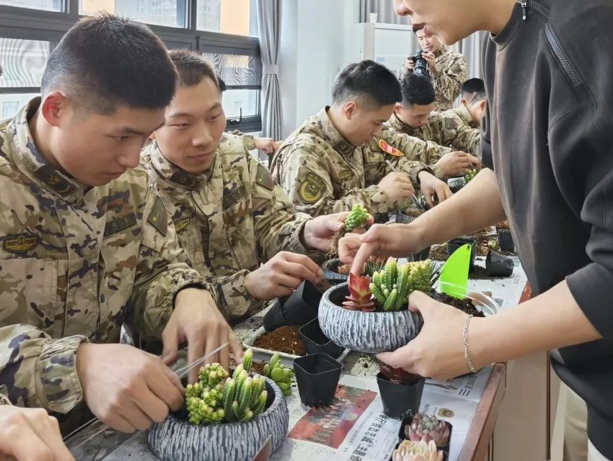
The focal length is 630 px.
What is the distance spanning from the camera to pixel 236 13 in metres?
6.29

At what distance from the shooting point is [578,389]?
113cm

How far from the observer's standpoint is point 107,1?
4.71m

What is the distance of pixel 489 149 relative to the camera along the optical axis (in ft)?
4.71

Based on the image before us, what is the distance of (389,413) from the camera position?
3.80ft

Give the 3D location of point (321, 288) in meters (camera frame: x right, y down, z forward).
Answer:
(0.04, 0.15, 1.64)

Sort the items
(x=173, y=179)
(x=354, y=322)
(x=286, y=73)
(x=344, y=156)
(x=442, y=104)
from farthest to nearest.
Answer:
(x=286, y=73)
(x=442, y=104)
(x=344, y=156)
(x=173, y=179)
(x=354, y=322)

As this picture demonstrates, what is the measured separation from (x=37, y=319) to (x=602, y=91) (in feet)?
3.65

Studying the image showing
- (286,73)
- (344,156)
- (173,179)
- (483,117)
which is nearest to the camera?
(483,117)

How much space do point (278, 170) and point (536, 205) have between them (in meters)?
1.91

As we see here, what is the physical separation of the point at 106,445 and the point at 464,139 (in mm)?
4059

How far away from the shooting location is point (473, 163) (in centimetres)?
379

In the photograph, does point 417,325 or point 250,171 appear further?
point 250,171

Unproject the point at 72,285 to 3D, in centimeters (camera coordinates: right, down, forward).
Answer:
(-49, 12, 133)

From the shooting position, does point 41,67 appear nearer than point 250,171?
No

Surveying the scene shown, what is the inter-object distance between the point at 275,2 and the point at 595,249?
592 cm

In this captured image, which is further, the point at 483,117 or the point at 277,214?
the point at 277,214

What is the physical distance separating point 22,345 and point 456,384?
824 millimetres

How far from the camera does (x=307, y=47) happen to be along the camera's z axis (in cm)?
666

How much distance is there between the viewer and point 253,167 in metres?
2.17

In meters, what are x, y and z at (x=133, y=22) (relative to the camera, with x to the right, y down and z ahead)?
(-0.37, -0.44, 1.31)

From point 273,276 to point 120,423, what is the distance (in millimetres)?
658

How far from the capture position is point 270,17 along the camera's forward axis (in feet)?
20.7
